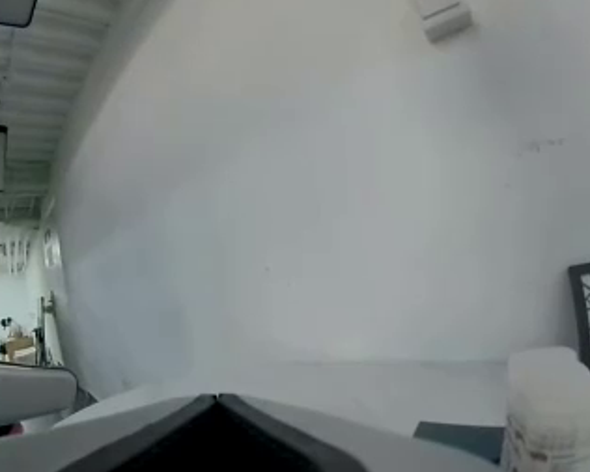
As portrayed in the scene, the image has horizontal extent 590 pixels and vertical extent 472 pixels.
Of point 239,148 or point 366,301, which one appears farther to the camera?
point 239,148

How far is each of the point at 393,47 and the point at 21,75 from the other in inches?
85.40

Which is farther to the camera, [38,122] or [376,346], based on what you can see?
[38,122]

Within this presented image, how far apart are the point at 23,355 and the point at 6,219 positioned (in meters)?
2.108

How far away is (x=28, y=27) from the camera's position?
92.6 cm

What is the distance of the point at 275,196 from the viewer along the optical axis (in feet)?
2.130

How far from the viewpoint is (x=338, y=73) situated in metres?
0.548

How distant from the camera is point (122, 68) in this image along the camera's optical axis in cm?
109.4

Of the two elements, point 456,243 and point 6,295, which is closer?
point 456,243

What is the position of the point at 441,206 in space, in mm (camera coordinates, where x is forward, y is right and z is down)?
(468, 243, -50)

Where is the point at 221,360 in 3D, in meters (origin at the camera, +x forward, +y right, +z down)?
(0.778, -0.208, 0.377)

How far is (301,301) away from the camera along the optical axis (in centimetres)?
62.1

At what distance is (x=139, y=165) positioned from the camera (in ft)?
3.310

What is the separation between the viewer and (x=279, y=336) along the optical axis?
0.659 metres

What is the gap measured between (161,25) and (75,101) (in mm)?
1330

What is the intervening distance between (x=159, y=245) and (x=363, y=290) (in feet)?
2.421

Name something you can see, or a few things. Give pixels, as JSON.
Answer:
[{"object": "white lidded jar", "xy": [551, 452]}]

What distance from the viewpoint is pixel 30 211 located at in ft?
8.410
